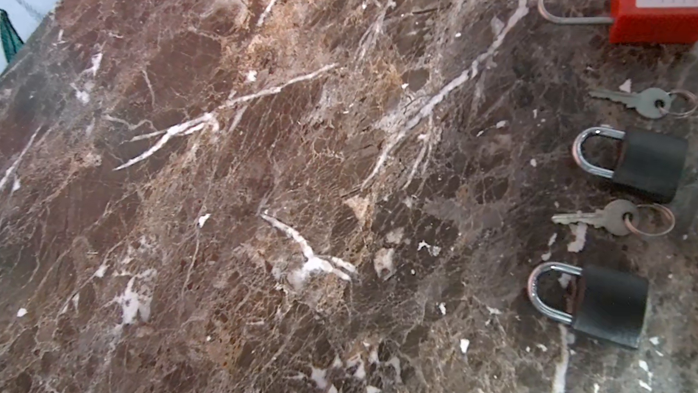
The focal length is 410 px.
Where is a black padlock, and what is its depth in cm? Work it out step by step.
Pixel: (650, 159)
Edges: (618, 186), (637, 129)
Span in pixels = √((637 − 618)² + (186 − 129)²) = 60 px
True span ≈ 2.9 cm
Depth = focal length × true span / span in pixels = 410 × 2.9 / 60 = 19.8 cm
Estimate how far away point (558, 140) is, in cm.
22.8
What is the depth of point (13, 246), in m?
0.29
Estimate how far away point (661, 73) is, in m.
0.23
